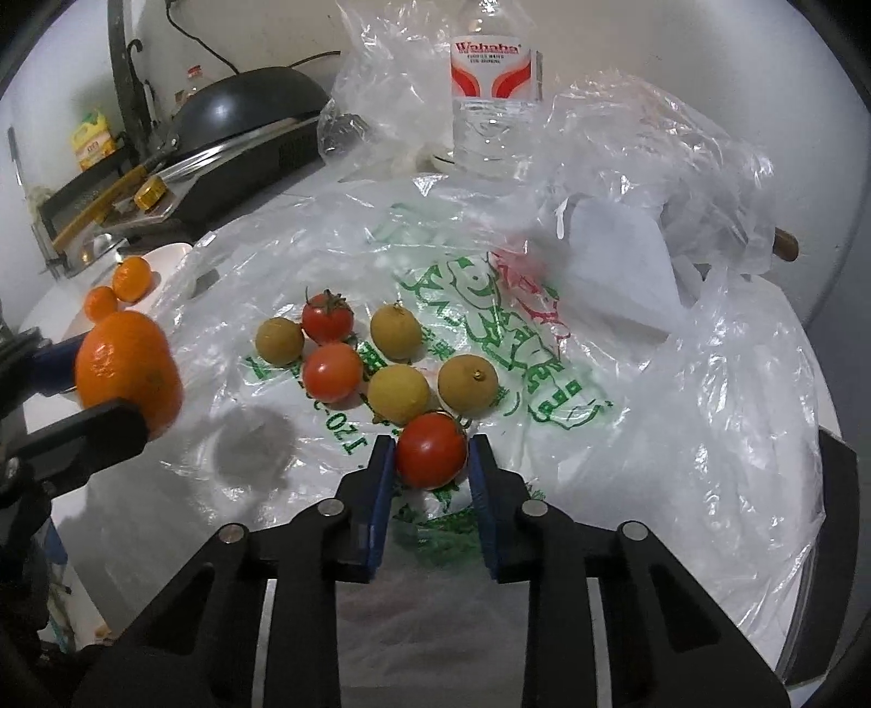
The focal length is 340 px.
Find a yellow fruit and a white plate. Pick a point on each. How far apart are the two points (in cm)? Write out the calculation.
Yellow fruit: pixel (397, 394), depth ≈ 13.1 cm
White plate: pixel (164, 259), depth ≈ 23.5 cm
Gap in the image plane ≈ 26.3 cm
Depth gap = 23.5 − 13.1 = 10.4 cm
Distance = √(gap in the image plane² + depth gap²) = √(26.3² + 10.4²) = 28.3 cm
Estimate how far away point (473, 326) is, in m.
0.165
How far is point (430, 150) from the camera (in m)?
0.295
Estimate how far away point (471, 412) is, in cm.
13.5
